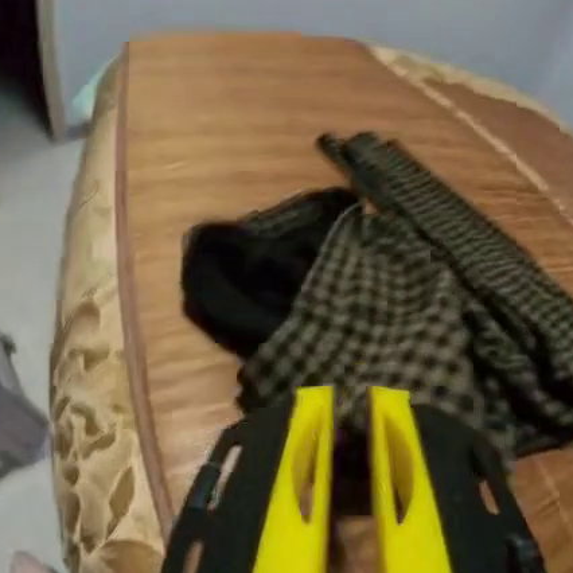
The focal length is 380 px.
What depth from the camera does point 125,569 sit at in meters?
0.224

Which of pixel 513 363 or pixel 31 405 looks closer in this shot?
pixel 513 363

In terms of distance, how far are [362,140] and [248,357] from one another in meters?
0.523

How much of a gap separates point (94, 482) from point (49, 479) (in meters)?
0.784

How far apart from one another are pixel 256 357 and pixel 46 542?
2.958 ft

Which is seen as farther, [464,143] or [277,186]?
[464,143]

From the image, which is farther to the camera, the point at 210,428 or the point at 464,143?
the point at 464,143

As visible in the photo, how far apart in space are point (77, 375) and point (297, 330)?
22.6 centimetres

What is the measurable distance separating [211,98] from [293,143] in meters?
0.268

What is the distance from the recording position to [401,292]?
0.383m

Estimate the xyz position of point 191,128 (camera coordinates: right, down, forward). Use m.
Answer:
(-0.182, -0.303, 0.705)

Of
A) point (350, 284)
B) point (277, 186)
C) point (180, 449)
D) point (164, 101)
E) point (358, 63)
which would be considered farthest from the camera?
point (358, 63)

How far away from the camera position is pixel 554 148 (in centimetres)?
116.2

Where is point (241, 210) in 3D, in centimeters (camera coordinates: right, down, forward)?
(-6.3, -10.6, 53.4)

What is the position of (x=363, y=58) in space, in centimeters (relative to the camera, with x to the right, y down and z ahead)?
(25.4, -89.8, 135.9)

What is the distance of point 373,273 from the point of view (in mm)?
401

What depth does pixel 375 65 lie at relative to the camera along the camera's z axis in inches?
51.93

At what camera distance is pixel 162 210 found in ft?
1.682

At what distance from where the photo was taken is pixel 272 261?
399mm

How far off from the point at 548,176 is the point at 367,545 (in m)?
1.087

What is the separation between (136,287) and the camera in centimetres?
41.2

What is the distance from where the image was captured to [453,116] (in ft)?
3.474

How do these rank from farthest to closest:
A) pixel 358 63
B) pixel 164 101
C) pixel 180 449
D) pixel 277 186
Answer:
pixel 358 63, pixel 164 101, pixel 277 186, pixel 180 449
